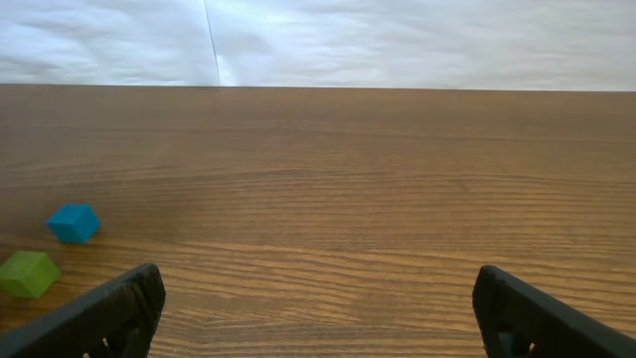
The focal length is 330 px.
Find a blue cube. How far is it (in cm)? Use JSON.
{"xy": [74, 223], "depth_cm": 29.9}
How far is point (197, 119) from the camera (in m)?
0.509
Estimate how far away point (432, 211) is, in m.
0.340
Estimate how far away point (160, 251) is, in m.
0.303
